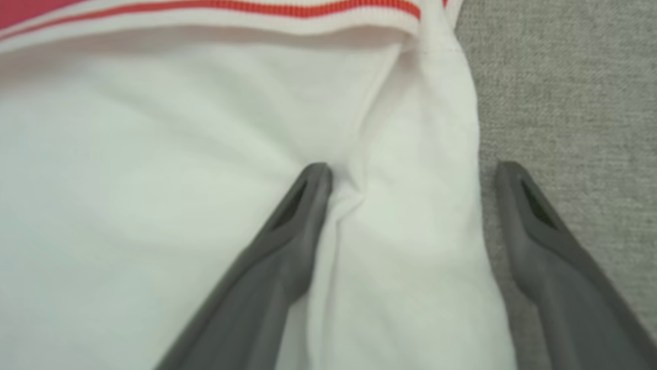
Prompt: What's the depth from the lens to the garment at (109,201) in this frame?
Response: Close to 10.6 cm.

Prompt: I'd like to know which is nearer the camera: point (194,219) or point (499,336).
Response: Closer: point (499,336)

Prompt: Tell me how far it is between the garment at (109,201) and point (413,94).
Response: I'd say 7.5 cm.

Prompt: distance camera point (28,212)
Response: Depth: 10.8 cm.

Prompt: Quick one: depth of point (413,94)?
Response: Point (413,94) sits about 9.8 cm away.

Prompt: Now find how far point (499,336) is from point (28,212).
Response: Close to 10.9 cm.

